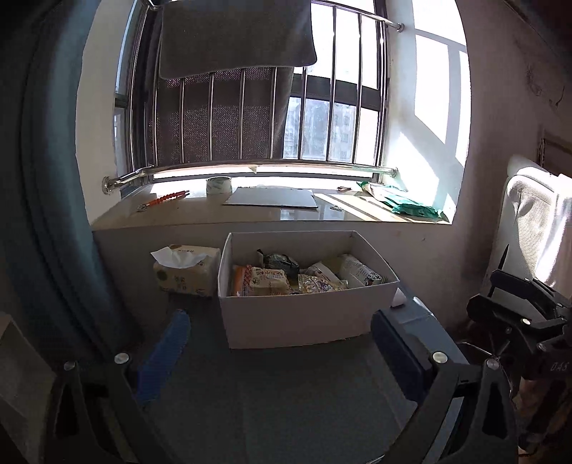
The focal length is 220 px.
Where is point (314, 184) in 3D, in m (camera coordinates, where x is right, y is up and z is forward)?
(0.143, 0.271, 0.920)

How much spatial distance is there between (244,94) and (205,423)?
3.295 ft

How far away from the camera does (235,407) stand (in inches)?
9.58

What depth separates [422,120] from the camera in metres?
0.68

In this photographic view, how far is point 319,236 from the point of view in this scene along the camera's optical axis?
0.49m

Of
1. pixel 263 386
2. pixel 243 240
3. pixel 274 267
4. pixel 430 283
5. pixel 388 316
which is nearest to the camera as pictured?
pixel 388 316

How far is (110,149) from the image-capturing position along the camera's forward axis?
569mm

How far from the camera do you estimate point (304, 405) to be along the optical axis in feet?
0.83

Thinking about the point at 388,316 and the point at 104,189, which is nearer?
the point at 388,316

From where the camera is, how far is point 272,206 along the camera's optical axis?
626mm

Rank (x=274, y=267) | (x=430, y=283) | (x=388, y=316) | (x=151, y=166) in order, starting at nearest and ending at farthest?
(x=388, y=316), (x=274, y=267), (x=430, y=283), (x=151, y=166)

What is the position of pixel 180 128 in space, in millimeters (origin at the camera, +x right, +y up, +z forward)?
(-427, 499, 756)

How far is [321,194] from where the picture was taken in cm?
78.3

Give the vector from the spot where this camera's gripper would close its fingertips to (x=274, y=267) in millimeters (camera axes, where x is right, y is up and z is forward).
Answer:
(-15, -5, 290)

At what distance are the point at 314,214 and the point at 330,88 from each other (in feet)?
2.05

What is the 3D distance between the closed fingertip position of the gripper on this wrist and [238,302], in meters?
0.17

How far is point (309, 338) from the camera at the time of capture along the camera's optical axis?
346 millimetres

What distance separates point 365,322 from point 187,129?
3.040 feet

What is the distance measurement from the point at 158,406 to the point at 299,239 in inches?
16.81

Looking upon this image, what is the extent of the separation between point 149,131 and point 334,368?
1050 mm

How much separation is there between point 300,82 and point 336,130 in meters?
0.27

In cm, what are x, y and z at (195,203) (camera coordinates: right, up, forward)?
(-27.0, 13.4, 63.7)

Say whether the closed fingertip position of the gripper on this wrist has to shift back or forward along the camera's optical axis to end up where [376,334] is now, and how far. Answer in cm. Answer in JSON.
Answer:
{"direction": "back", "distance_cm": 2.9}

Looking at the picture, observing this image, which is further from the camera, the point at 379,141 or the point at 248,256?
the point at 379,141

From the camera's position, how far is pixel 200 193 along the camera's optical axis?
0.74 metres

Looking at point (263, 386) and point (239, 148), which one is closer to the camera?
point (263, 386)

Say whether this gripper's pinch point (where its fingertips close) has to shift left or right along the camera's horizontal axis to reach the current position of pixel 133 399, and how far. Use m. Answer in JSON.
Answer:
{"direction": "left", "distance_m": 0.046}
